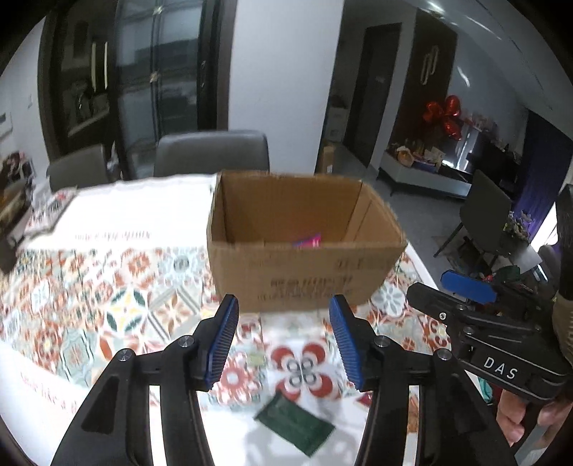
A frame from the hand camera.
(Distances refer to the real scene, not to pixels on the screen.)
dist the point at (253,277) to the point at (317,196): 17.6 cm
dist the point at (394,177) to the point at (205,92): 196.5 cm
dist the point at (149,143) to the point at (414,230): 229.3 cm
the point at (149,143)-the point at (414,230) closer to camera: The point at (149,143)
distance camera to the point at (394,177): 206.7 cm
